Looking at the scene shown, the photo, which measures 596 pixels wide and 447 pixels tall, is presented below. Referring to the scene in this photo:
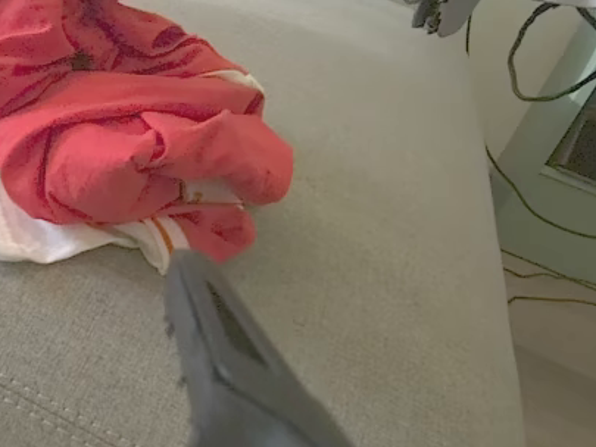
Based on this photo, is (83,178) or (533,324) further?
(533,324)

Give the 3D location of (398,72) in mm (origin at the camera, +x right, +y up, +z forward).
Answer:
(95, 155, 805)

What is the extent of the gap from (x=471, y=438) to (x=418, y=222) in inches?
6.75

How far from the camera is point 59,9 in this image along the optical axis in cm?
34.9

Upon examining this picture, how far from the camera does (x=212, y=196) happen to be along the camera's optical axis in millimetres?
375

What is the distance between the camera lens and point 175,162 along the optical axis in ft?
1.062

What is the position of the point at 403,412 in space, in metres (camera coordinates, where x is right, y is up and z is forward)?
(0.044, -0.084, 0.361)

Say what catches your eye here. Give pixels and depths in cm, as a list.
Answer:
- clothing [89,90]: 35.0 cm

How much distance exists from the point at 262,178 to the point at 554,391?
0.899 metres

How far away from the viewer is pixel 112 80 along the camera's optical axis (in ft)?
1.187

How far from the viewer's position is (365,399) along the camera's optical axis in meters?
0.356

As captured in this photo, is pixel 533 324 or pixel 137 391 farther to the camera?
pixel 533 324

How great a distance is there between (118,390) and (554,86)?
4.236 ft

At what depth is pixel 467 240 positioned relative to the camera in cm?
54.0

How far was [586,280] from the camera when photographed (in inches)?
58.89

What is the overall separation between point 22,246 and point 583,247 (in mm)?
1298

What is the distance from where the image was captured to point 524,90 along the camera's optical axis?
1.527 m
